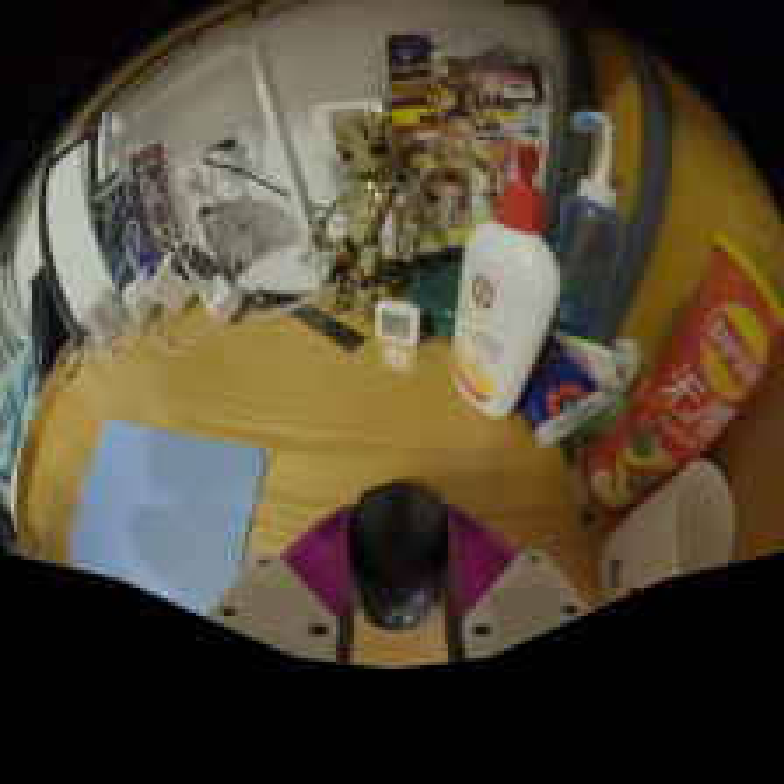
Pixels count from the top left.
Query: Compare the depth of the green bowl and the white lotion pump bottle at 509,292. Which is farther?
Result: green bowl
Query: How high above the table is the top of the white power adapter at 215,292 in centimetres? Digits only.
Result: 10
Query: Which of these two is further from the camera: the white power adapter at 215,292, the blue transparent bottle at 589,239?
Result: white power adapter
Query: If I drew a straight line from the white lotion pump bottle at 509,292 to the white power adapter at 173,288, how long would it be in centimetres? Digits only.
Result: 44
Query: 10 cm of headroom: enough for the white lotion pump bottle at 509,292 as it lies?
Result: no
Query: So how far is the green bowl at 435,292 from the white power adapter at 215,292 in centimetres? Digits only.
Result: 27
